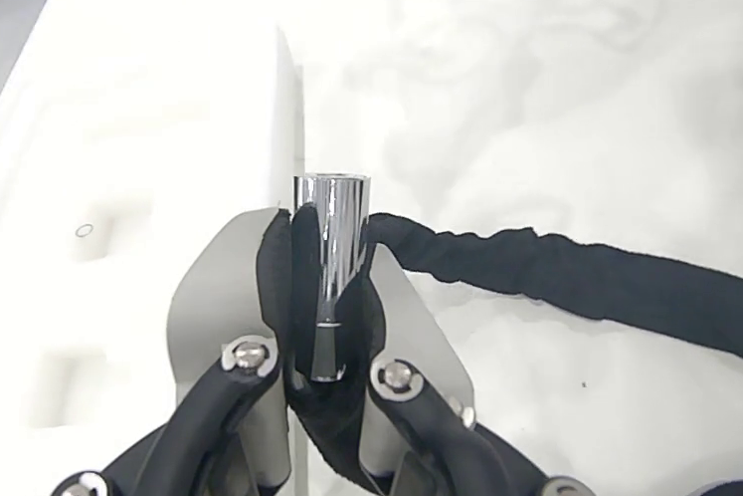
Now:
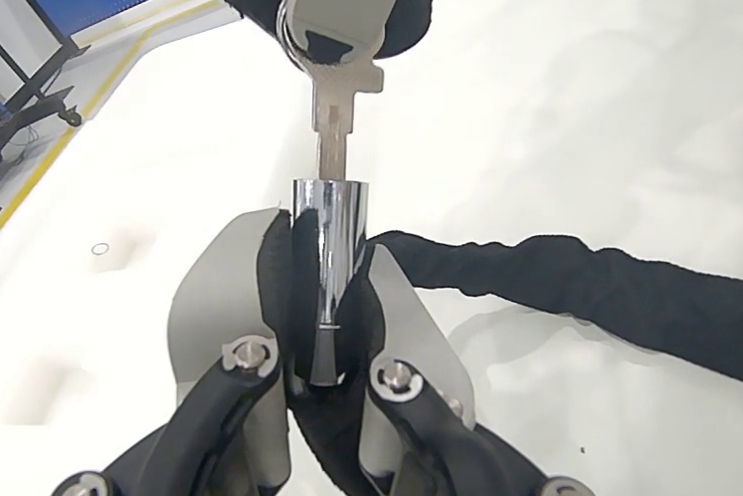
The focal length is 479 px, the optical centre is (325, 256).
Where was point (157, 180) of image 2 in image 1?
[129, 149]
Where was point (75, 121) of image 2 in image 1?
out of view
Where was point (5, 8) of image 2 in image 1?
out of view
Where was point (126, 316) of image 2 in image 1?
[140, 303]
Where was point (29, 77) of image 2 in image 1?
out of view
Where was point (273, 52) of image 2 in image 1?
out of view
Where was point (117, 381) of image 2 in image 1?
[153, 372]
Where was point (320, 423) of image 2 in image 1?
on the gripper
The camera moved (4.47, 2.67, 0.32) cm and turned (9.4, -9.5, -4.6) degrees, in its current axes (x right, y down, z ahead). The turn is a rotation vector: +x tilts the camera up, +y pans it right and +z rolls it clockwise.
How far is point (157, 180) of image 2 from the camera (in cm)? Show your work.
In image 1: (129, 149)
Lens distortion: small
Without the rotation = (129, 149) rotated by (-9.4, 9.5, 4.6) degrees = (225, 221)
Parallax in x = 225 - 157 = 68 px
Pixels from centre = 225 - 325 = -100 px
Depth = (focal length * move right - pixels from centre * move ahead) / parallax = (479 * 4.47 - (-100) * 0.32) / 68 = (2141.13 - (-32)) / 68 = 2173.13 / 68 = 32.0 cm
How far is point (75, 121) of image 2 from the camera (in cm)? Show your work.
In image 1: out of view, so can't triangulate
Depth by eye ≈ 240.4 cm
